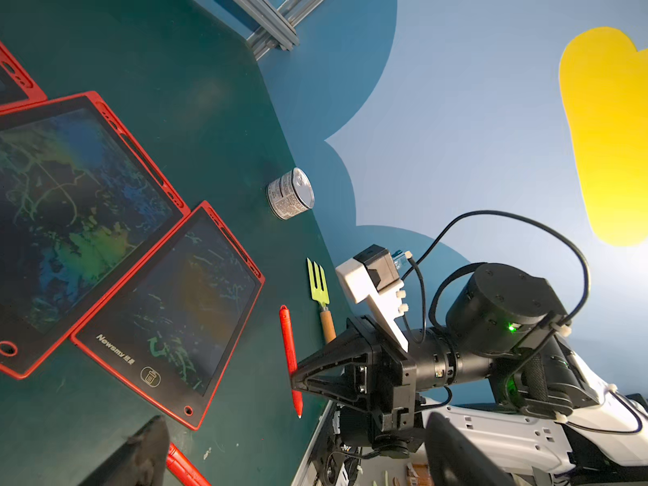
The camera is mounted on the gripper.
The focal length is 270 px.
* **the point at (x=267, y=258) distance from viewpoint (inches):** 17.2
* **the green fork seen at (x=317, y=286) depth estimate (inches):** 21.7
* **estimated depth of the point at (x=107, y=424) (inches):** 7.3
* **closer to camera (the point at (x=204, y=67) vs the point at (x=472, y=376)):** point at (x=472, y=376)
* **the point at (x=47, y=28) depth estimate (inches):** 9.5
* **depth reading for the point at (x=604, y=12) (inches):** 20.2
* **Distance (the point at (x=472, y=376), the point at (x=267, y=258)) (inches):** 12.0
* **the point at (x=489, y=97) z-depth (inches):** 22.5
